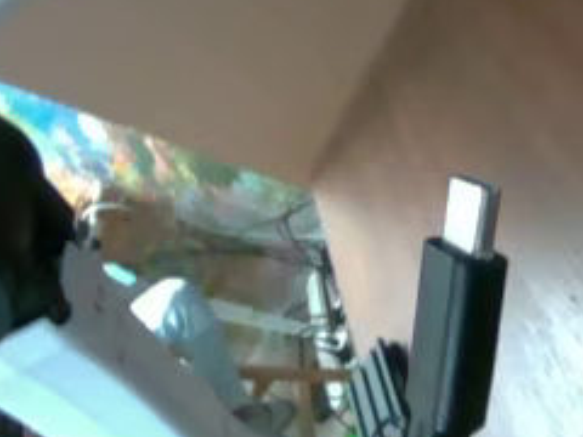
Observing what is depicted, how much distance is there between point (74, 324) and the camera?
1.098ft

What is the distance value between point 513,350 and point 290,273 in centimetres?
201.9

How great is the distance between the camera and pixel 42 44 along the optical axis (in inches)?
33.09

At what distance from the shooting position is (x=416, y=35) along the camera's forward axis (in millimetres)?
815

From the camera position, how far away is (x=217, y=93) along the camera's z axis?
894 millimetres

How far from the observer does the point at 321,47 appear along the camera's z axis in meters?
0.877

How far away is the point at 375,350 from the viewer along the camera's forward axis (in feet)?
2.165

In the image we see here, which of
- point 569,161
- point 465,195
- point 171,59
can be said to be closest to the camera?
point 465,195

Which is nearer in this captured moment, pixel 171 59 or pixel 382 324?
pixel 382 324

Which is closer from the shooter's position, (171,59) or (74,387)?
(74,387)

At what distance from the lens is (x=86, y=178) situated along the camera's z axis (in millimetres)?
2592

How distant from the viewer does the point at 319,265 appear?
2564 mm

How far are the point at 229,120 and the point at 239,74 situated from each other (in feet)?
0.186

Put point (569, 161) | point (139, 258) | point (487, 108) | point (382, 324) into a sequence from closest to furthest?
point (569, 161) → point (487, 108) → point (382, 324) → point (139, 258)

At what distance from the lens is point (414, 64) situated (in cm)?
80.1

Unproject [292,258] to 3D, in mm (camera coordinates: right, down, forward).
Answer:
(15, 124, 2515)

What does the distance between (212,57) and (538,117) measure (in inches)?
16.15

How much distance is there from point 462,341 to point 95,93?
0.834m

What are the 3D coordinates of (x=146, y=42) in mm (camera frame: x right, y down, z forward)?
(-143, -182, 851)

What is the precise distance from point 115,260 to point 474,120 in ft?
6.330

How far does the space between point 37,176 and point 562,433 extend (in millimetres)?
322

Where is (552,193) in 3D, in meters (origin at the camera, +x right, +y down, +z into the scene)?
(0.183, -0.018, 0.530)
